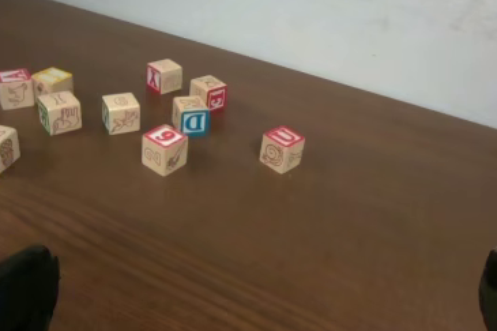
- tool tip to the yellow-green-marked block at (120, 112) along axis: 32 cm
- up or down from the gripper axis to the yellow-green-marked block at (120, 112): down
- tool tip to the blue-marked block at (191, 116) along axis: 33 cm
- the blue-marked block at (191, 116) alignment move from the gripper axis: left: 8 cm / down: 12 cm
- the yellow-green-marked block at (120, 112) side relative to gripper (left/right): left
